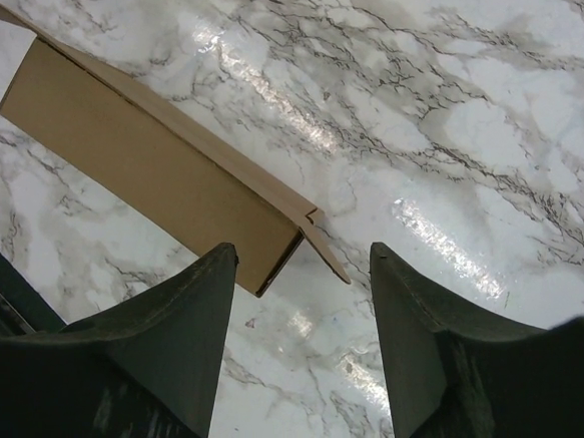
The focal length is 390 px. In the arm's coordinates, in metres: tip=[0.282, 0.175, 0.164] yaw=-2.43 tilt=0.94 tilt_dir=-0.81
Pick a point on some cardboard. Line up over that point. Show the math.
Cardboard: at (121, 134)
Where the gripper would land: (323, 238)
Offset right in the picture ≈ -0.103 m
Offset up in the picture ≈ 0.060 m
Picture right, in the arm's axes = (cos(yaw), sin(yaw)) = (cos(-2.43), sin(-2.43)) = (-0.757, -0.653)
Picture up, in the arm's axes = (-sin(yaw), cos(yaw)) = (0.653, -0.757)
Move = offset right * picture right + offset up * picture up = -0.103 * (-0.757, -0.653) + 0.060 * (0.653, -0.757) = (0.117, 0.022) m
New position = tip + move = (0.282, 0.175) + (0.117, 0.022) = (0.399, 0.197) m
Distance to move = sqrt(0.117^2 + 0.022^2) = 0.119 m
Lined up before the move (within 0.02 m)? 0.119 >= 0.02, so no
